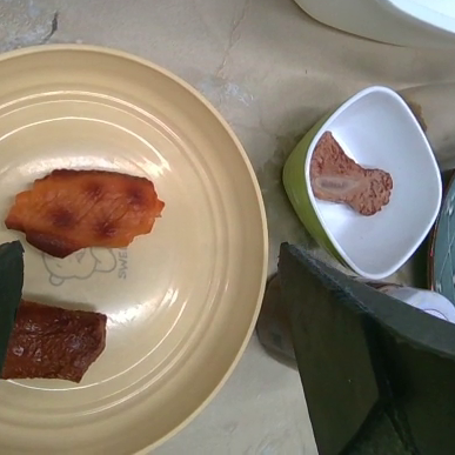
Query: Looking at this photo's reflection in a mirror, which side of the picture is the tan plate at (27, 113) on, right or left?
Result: right
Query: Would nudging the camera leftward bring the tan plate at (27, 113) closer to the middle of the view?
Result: yes
